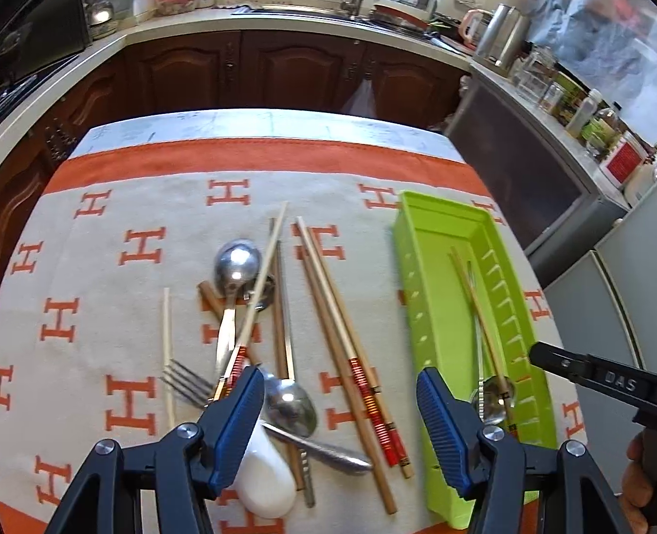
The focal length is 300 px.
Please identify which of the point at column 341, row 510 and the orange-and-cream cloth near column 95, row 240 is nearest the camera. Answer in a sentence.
Between the point at column 341, row 510 and the orange-and-cream cloth near column 95, row 240, the one more in the foreground is the point at column 341, row 510.
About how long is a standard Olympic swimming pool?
An Olympic swimming pool is 50 metres long.
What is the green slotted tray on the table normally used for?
It is normally used for holding and sorting small items such as cutlery.
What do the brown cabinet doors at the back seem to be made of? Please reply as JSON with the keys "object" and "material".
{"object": "brown cabinet doors", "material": "wood"}
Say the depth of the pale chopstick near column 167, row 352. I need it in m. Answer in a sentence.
The range from the camera to the pale chopstick near column 167, row 352 is 0.201 m.
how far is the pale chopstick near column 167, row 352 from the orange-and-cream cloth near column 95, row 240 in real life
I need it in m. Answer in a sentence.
Between the orange-and-cream cloth near column 95, row 240 and the pale chopstick near column 167, row 352, the distance is 0.158 m.
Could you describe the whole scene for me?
This is a kitchen with a table covered by a cream and orange patterned cloth. Chopsticks, spoons and a fork lie in a loose pile beside a bright green tray that already holds a few utensils. Black gripper parts with blue pads reach in from the bottom, and dark cabinets and a cluttered counter are behind the table.
